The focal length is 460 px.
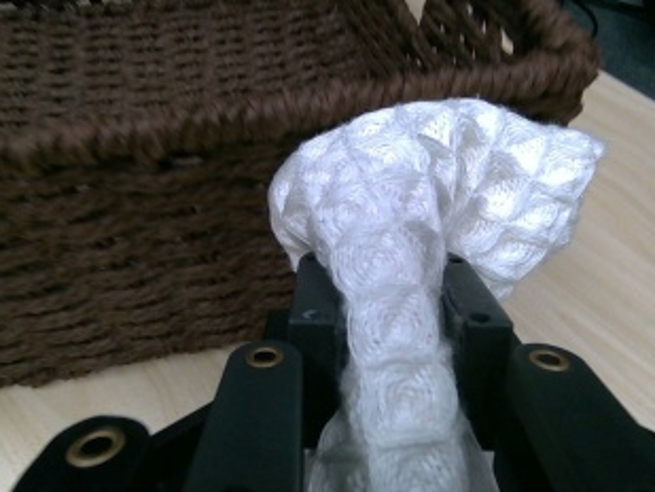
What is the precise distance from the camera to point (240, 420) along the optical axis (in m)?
0.056

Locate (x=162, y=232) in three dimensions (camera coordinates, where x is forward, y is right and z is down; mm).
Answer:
(129, -46, -4)

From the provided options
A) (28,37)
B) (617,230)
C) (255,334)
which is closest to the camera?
(255,334)

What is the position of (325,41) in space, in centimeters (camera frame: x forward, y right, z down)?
(30.3, -0.1, -13.4)

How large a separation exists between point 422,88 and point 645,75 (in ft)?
5.679

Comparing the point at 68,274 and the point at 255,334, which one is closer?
the point at 68,274

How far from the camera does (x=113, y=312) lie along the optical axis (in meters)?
0.157

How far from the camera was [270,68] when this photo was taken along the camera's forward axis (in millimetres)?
289

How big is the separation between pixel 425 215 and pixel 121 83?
0.859ft

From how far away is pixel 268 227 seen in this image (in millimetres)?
139

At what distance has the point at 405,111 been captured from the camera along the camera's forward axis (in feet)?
0.272

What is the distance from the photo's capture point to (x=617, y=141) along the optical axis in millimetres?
278

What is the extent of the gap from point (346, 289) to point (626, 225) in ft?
0.762

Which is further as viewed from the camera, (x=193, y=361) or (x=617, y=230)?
(x=617, y=230)

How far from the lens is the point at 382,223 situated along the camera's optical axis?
0.077 meters

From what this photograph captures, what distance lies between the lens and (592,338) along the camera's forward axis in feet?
0.691

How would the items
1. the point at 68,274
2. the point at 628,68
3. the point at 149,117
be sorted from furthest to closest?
the point at 628,68, the point at 68,274, the point at 149,117

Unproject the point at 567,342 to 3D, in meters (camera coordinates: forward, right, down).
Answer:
(0.209, 0.110, 0.044)

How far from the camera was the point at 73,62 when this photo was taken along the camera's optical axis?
0.287 metres

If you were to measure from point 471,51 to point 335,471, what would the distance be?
14.7 cm

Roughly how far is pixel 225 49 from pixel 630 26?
1.782 m

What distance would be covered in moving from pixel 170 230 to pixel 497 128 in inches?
3.50

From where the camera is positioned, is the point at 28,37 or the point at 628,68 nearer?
the point at 28,37
